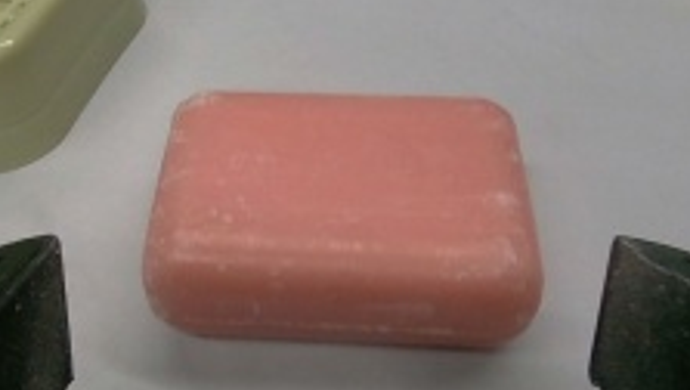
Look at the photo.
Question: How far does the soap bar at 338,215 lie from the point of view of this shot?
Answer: From the viewpoint of this photo, the soap bar at 338,215 is 12.9cm away.

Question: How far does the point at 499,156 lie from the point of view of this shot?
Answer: From the viewpoint of this photo, the point at 499,156 is 14.1cm away.

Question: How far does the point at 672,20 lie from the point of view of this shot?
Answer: From the viewpoint of this photo, the point at 672,20 is 21.9cm away.

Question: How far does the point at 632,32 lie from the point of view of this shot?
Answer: From the viewpoint of this photo, the point at 632,32 is 21.5cm away.

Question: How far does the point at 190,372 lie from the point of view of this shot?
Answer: From the viewpoint of this photo, the point at 190,372 is 13.9cm away.

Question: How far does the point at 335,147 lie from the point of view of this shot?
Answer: From the viewpoint of this photo, the point at 335,147 is 14.0cm away.

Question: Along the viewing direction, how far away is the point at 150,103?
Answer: The point at 150,103 lies at roughly 18.8cm from the camera.

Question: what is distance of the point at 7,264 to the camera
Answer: From the look of it, the point at 7,264 is 8.1cm from the camera.

